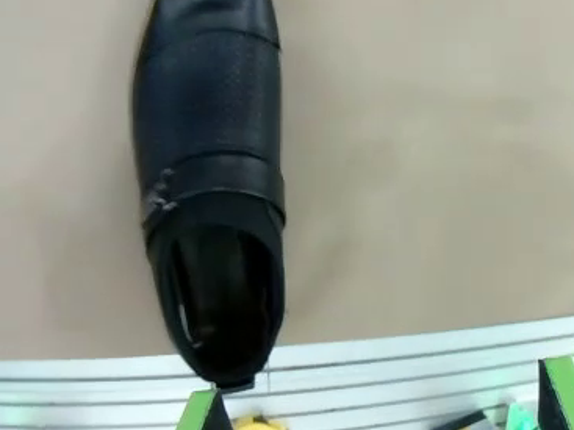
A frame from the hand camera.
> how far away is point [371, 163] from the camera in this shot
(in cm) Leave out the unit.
39.6
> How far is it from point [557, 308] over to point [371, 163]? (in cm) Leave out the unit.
22.5
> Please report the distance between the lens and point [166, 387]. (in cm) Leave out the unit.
57.5
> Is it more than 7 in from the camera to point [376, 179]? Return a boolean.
true
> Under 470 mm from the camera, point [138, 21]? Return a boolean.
true
